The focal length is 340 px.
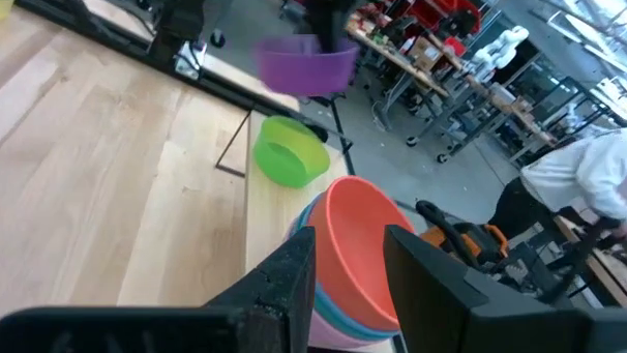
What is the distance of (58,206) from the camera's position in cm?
43.2

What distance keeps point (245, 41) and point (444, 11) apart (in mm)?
2820

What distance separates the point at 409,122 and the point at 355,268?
4.386 meters

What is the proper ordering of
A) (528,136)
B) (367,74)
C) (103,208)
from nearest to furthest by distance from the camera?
(103,208)
(367,74)
(528,136)

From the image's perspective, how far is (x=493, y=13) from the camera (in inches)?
191.12

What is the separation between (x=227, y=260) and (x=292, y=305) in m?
0.492

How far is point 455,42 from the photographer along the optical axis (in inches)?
157.17

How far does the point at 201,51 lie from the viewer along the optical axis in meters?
0.842

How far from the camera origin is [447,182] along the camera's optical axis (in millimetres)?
3806

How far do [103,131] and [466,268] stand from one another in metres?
0.615

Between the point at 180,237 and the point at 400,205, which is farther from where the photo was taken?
the point at 400,205

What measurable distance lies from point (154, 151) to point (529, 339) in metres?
0.624

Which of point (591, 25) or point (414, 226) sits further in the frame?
point (591, 25)

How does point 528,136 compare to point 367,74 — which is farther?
point 528,136

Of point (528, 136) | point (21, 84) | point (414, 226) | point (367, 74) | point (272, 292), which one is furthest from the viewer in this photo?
point (528, 136)

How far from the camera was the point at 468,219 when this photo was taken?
345.0cm

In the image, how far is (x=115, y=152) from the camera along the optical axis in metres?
0.536

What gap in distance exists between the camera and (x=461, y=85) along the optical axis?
3517 mm

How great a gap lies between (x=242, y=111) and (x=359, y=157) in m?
2.270

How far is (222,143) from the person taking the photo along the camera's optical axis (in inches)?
27.84

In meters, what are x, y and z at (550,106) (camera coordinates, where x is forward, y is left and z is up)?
(4.967, -3.524, 1.043)

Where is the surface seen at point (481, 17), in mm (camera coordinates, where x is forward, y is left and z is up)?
(4720, -2357, 2232)

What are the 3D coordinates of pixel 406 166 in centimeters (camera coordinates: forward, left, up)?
(349.0, -96.0, 10.5)
